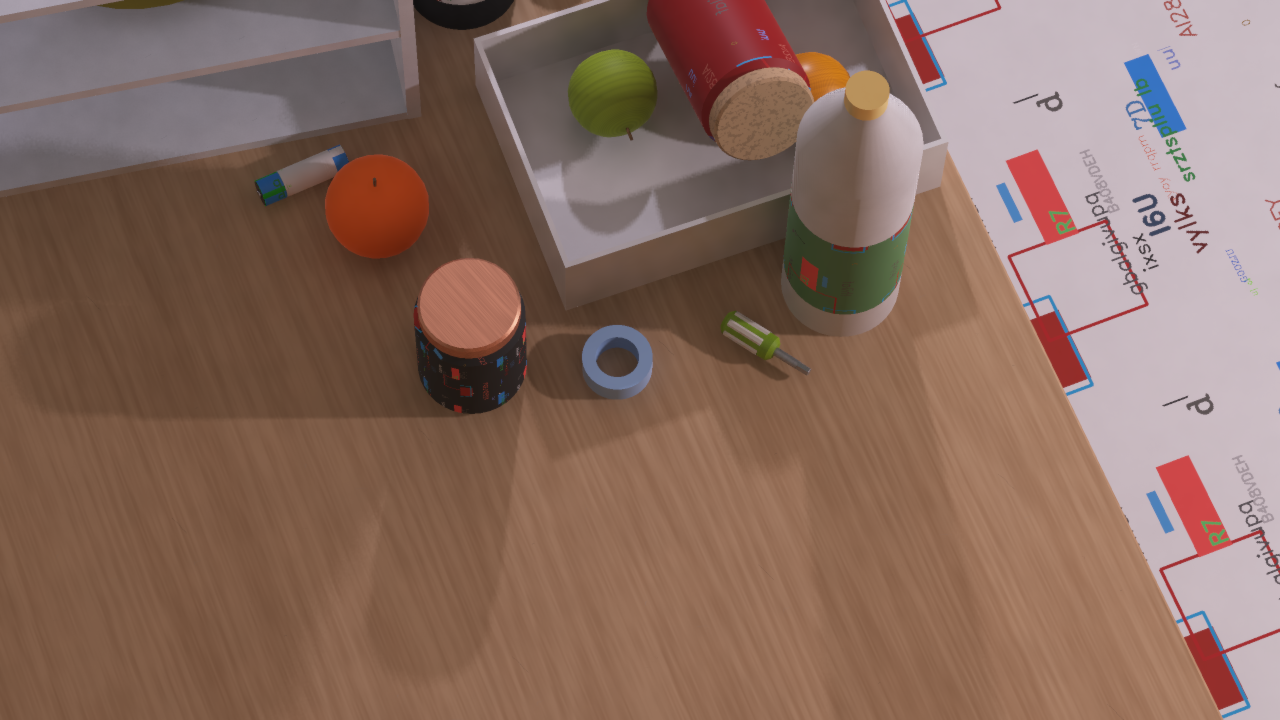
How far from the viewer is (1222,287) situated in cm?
373.8

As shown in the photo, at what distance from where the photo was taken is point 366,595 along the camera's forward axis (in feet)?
9.683

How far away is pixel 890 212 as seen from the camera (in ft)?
9.379

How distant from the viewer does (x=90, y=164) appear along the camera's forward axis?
121.04 inches

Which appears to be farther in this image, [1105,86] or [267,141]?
[1105,86]

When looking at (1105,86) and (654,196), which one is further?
(1105,86)

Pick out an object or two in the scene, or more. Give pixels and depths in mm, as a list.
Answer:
- battery (301, 175): 3063 mm

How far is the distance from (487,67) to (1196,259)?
951mm

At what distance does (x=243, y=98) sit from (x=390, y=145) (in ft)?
0.383

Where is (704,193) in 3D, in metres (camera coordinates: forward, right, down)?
(3.081, 0.048, -0.125)

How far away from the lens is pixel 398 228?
3007 mm

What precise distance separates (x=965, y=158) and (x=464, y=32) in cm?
78.5

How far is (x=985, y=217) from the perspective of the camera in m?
3.762

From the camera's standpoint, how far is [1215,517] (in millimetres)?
3647

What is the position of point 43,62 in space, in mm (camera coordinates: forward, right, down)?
(2962, -430, -215)

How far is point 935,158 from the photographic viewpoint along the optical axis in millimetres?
3040

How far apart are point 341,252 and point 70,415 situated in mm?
236
